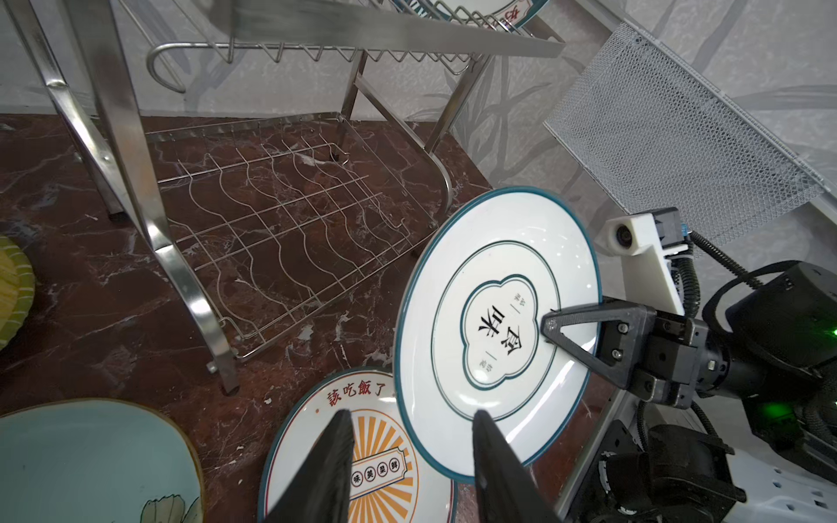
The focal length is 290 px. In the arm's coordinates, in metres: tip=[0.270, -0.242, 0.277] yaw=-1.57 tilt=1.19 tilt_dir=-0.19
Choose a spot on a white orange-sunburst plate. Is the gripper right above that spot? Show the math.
White orange-sunburst plate: at (399, 491)
Going straight down, the gripper lands at: (292, 489)
Gap right in the picture ≈ 0.108 m
Gap up in the picture ≈ 0.001 m
Picture right, in the arm's axes = (cos(yaw), sin(yaw)) = (cos(-1.57), sin(-1.57)) = (0.001, -1.000)
Picture up, in the arm's axes = (-sin(yaw), cos(yaw)) = (1.000, 0.001)
Move = gap right × picture right + gap up × picture up = 0.108 × (0.001, -1.000) + 0.001 × (1.000, 0.001) = (0.001, -0.108) m
Goal = tip + move = (0.270, -0.242) + (0.001, -0.108) = (0.271, -0.350) m
Distance to move = √(0.001² + (-0.108)²) = 0.108 m
Lined up (within 0.02 m)? 0.108 ≥ 0.02, so no
